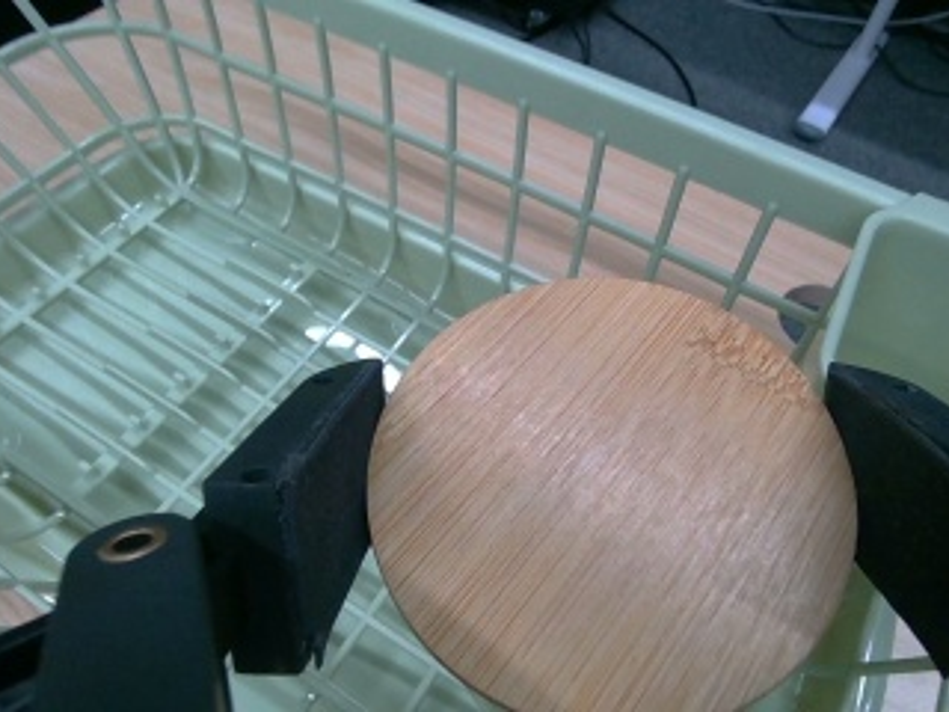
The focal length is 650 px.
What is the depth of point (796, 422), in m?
0.091
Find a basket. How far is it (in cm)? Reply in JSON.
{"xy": [241, 185], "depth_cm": 32.3}
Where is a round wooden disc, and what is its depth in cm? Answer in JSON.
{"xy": [612, 496], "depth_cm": 8.4}
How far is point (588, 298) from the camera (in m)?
0.099
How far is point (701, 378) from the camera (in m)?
0.094
